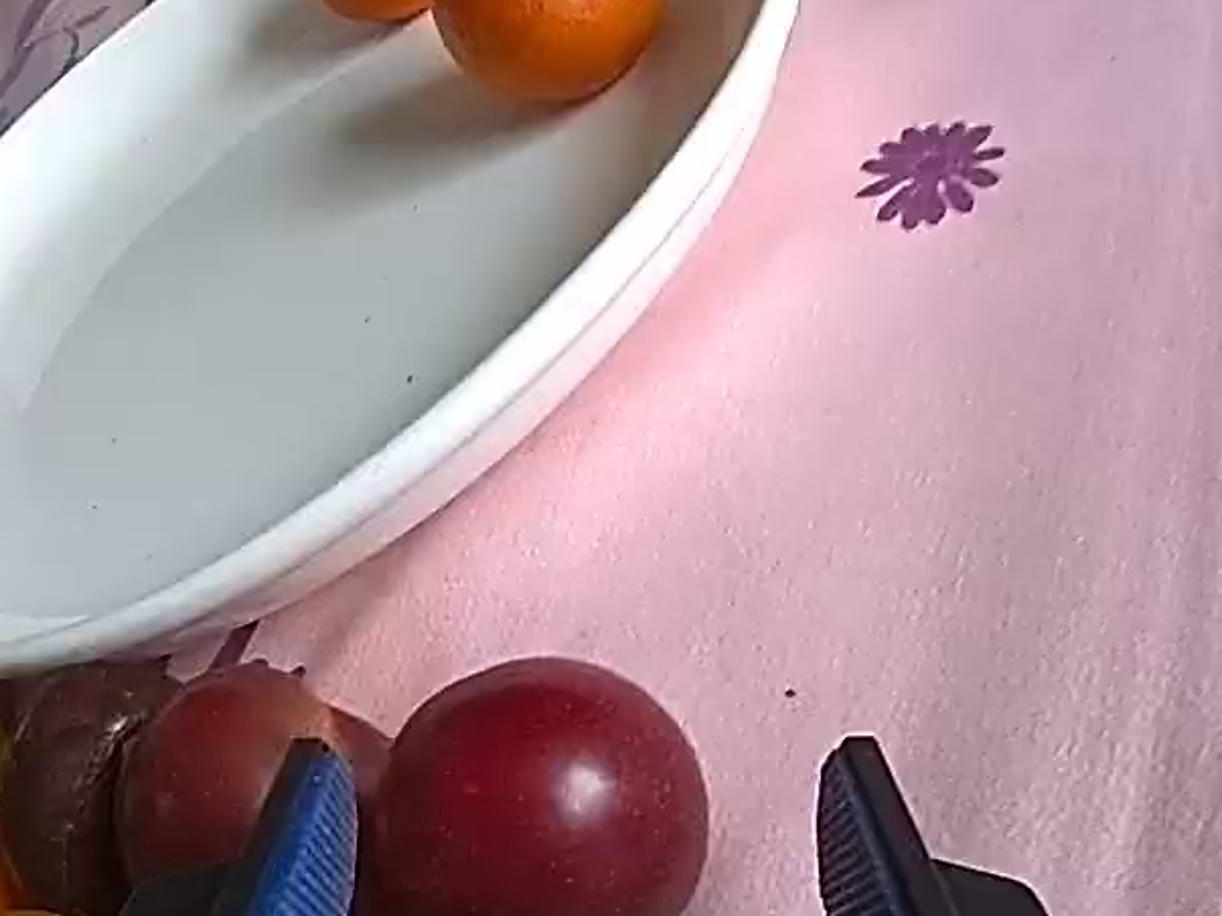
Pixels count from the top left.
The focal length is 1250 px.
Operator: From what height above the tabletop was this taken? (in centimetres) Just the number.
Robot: 13.6
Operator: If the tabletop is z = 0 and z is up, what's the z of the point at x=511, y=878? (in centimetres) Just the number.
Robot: 2.9
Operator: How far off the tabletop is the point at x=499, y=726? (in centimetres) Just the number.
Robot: 3.4
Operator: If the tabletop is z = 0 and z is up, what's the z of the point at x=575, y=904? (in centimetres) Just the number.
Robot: 2.4
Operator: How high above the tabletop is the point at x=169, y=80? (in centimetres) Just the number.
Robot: 2.1
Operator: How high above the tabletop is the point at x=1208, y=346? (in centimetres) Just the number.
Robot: 0.0
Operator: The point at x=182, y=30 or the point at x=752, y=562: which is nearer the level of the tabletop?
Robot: point at x=752, y=562
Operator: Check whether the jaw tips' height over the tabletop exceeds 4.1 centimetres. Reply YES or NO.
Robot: NO
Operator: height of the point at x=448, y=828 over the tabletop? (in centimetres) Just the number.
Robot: 3.3
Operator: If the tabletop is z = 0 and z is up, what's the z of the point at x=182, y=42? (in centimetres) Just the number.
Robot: 2.6
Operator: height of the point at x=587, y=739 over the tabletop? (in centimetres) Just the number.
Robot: 3.0
